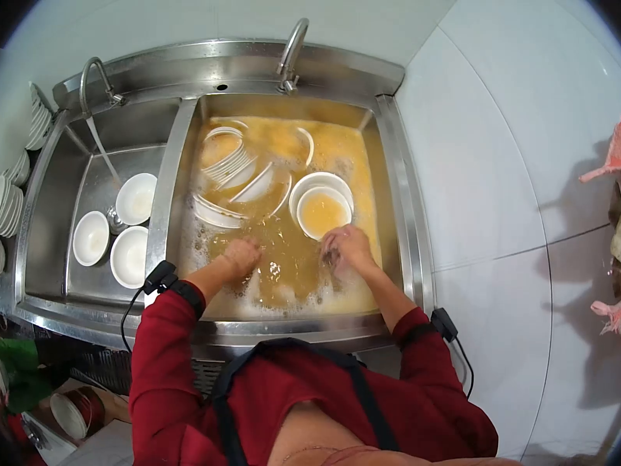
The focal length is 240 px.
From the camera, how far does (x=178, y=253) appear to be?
48.3cm

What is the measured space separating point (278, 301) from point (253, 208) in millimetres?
240

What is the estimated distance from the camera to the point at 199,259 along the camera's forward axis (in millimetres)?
525

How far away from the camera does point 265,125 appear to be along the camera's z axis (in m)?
0.656

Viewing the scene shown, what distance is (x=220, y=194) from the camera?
58.5 centimetres

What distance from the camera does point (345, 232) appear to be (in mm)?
542

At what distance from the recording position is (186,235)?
0.518m

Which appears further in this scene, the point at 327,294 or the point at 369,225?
the point at 369,225

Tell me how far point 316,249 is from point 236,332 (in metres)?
0.286

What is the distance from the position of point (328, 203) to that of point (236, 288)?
328 millimetres

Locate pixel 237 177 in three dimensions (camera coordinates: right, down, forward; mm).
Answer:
(-192, -146, 597)

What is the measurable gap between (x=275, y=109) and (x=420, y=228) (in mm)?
546

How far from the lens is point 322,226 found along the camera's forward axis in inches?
24.48

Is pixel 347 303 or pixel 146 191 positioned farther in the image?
pixel 146 191

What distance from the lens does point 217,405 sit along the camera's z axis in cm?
20.4

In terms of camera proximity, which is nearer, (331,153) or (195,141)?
(195,141)

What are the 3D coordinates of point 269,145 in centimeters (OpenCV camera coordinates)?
(-11.6, -24.6, 63.5)

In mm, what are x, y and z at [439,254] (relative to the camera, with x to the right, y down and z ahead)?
(312, 48, 515)

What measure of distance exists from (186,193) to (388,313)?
541 millimetres

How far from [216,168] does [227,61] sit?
1.247ft

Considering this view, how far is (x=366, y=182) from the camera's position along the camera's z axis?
67.5cm
